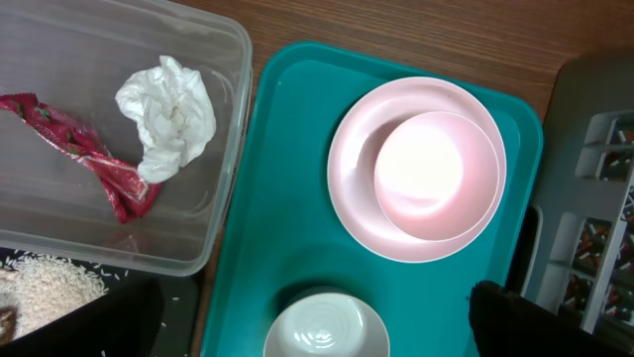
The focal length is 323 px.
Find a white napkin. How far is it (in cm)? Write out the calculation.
Location: (168, 110)
Opposite edges: (153, 67), (183, 166)
Apparent size = √((183 - 153)² + (166 - 67)²) = 103 px
Real size ≈ 8.9 cm
Distance from the camera = focal length · real size / apparent size = 323 · 8.9 / 103 = 27.9 cm
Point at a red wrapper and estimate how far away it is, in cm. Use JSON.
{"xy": [89, 159], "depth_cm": 27.4}
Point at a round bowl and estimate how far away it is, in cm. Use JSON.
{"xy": [437, 169], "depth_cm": 34.0}
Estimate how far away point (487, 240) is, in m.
0.356
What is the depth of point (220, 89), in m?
0.312
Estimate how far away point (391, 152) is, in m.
0.333
